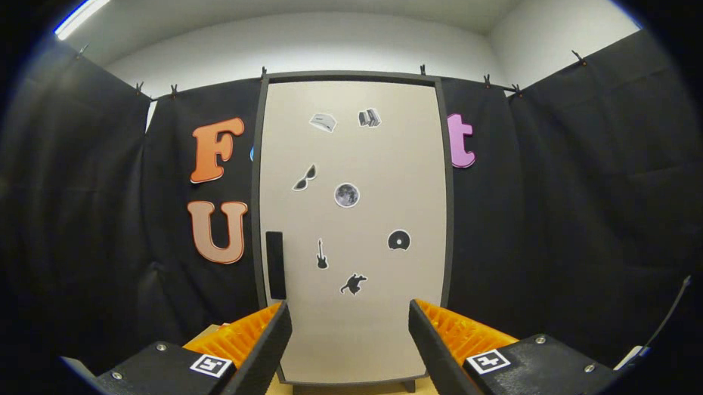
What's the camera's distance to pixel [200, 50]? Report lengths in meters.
1.091 meters
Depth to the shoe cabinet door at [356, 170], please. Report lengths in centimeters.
43.3 centimeters
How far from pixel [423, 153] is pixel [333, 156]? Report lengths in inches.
6.6 inches
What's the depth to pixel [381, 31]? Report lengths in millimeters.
1240 millimeters
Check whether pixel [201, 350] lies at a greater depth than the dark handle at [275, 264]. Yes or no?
No
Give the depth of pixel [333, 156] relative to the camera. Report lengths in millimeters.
431 millimeters
